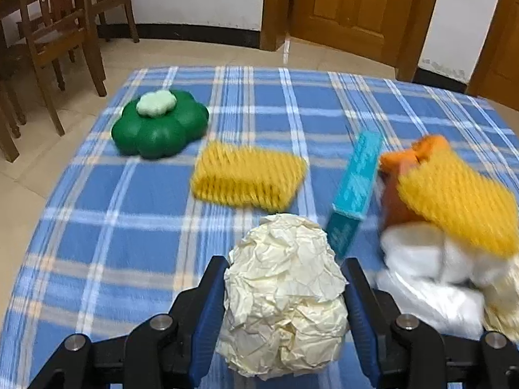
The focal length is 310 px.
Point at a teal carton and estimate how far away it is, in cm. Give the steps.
Location: (354, 181)
Edge pixels: (338, 188), (370, 200)
Apparent span = √((370 - 338)² + (200 - 188)²) = 34 px
Real span ≈ 2.1 cm
Depth = focal length × real span / apparent span = 310 × 2.1 / 34 = 19.1 cm
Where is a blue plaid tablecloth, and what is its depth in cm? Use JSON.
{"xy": [102, 250], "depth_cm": 18.9}
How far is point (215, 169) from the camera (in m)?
0.226
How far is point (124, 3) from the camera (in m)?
1.597
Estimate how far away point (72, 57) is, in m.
1.661
